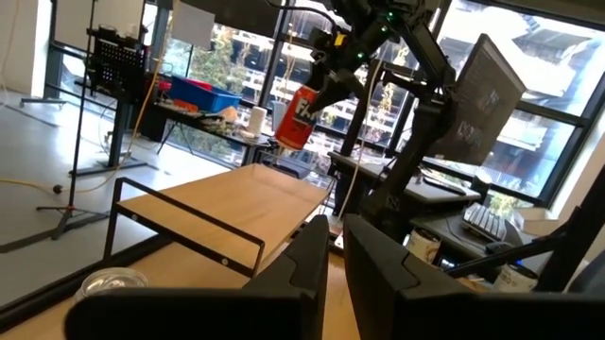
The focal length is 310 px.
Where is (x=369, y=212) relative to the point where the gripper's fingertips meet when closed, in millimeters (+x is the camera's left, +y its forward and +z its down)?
(-139, 605, 74)

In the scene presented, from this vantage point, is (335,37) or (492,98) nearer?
(335,37)

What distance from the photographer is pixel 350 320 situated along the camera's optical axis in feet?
1.727

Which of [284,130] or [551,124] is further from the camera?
[551,124]

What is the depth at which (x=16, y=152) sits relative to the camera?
2593 millimetres

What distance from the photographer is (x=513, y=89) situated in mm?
1188

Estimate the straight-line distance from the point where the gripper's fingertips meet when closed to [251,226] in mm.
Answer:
338

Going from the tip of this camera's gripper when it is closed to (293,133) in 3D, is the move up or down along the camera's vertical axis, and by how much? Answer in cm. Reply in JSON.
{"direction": "up", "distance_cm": 9.7}

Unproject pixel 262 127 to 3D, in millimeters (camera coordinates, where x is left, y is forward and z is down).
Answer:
(379, 2701, -399)

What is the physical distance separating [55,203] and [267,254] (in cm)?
238.8

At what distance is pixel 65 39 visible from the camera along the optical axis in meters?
3.558

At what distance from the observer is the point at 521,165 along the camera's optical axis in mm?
3253

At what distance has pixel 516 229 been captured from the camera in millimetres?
1210

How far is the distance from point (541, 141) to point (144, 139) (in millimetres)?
4609

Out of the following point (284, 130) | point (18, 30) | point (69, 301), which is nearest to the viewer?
point (69, 301)

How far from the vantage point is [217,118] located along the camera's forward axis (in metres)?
2.544

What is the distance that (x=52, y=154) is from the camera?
9.033 feet

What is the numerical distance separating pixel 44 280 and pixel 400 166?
68.13 inches

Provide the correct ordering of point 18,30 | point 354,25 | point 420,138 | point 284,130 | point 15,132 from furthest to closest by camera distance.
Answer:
1. point 18,30
2. point 15,132
3. point 420,138
4. point 284,130
5. point 354,25

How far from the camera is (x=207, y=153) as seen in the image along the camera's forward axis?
12.223 ft

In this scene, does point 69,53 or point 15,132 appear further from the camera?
point 69,53

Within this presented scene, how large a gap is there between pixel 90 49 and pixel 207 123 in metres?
0.960

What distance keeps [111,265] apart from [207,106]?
2.299 meters

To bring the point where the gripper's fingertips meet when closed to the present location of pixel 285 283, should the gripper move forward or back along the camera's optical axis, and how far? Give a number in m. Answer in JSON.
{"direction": "back", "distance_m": 0.050}

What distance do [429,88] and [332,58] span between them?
0.865 feet

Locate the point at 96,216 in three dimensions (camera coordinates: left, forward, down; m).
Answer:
(1.429, 2.078, 0.299)

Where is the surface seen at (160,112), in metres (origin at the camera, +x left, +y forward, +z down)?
(1.121, 2.351, -0.467)
